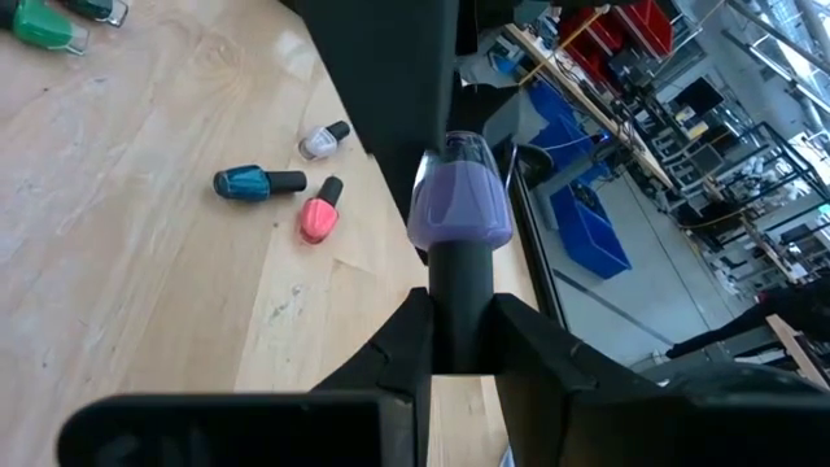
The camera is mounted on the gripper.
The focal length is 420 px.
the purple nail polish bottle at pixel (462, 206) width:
2.3 centimetres
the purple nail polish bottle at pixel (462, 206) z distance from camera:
10.1 centimetres
